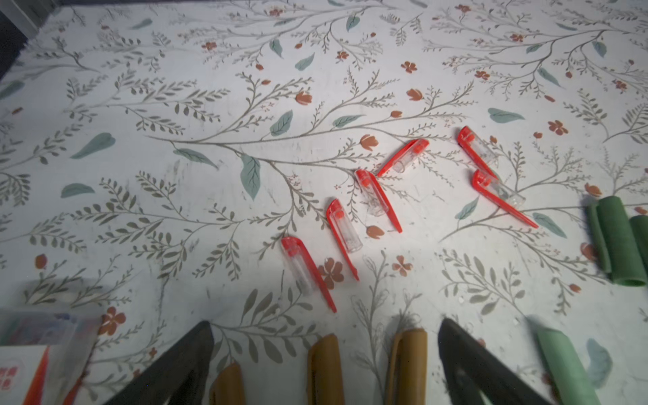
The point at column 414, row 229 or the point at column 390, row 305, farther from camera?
The point at column 414, row 229
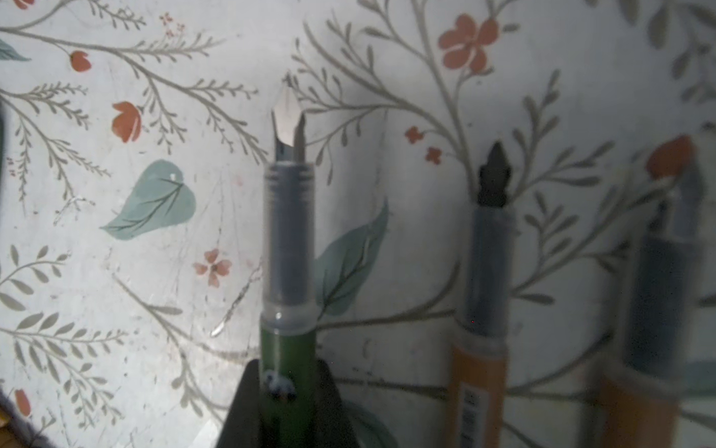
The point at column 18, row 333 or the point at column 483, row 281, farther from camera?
The point at column 18, row 333
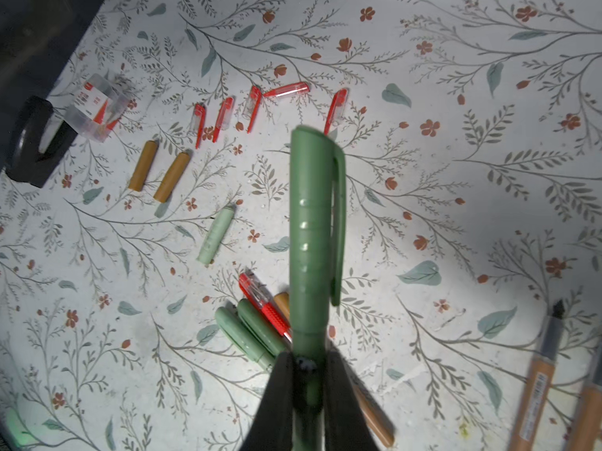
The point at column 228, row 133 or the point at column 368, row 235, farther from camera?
The point at column 228, row 133
